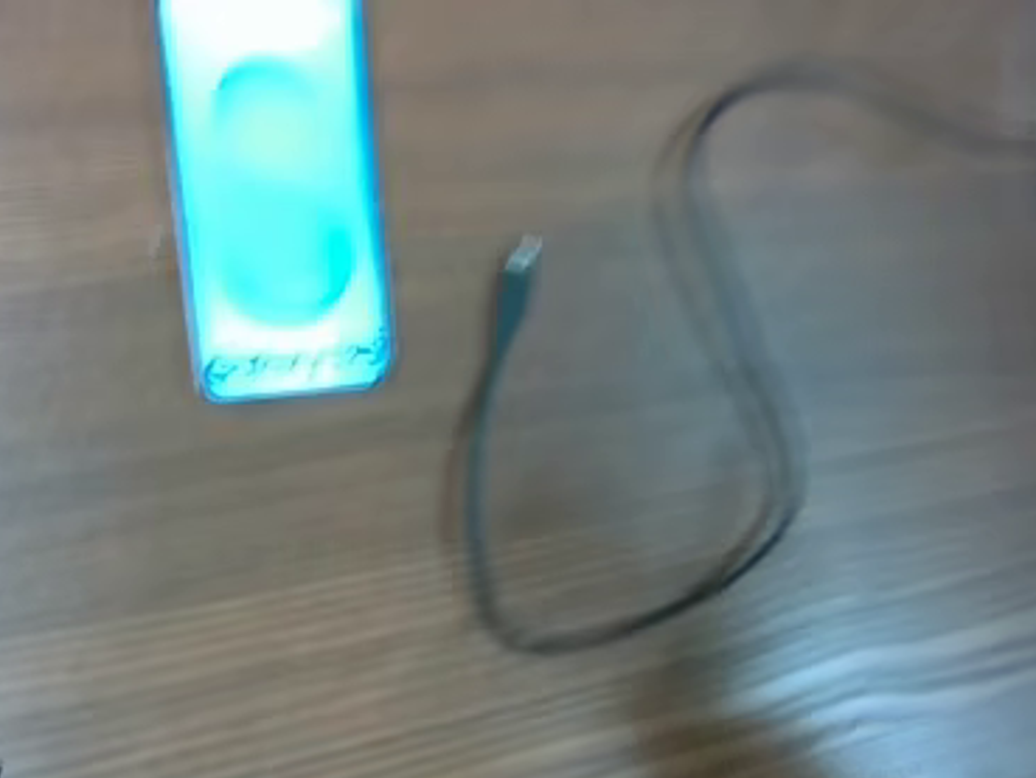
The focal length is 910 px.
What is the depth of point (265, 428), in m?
0.35
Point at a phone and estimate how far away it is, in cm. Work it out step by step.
Location: (268, 74)
Endpoints: (175, 203), (377, 183)
Size in the image = sqrt((377 - 175)^2 + (203 - 183)^2) = 203 px
Real size ≈ 7.3 cm
Depth = focal length * real size / size in the image = 910 * 7.3 / 203 = 32.7 cm
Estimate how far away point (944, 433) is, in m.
0.45
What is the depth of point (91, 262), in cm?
32.1
